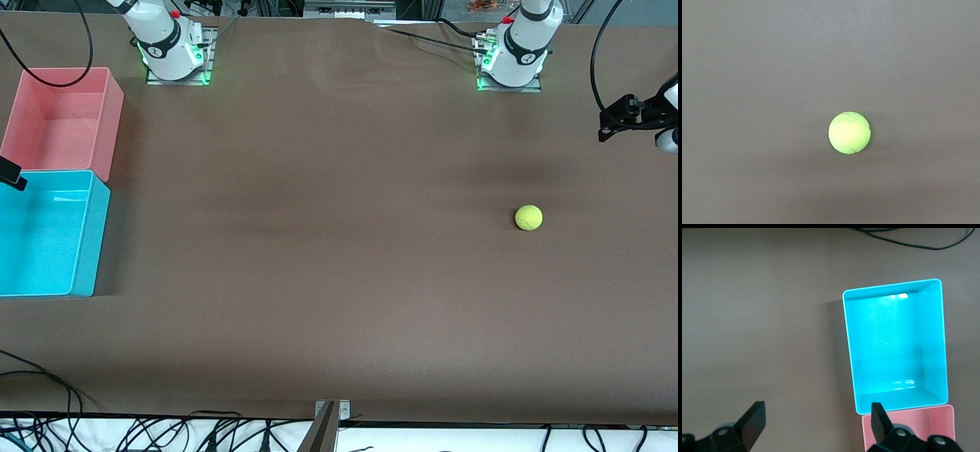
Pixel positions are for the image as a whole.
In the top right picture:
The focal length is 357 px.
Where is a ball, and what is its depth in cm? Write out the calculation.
Pixel: (849, 133)
Edges: (828, 133), (871, 133)
Span in the image = 871 - 828 = 43 px
Physical span ~ 6.6 cm
Depth = focal length * physical span / span in the image = 357 * 6.6 / 43 = 54.8 cm
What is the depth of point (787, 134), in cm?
59.3
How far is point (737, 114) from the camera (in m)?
0.587
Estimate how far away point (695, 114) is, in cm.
58.8
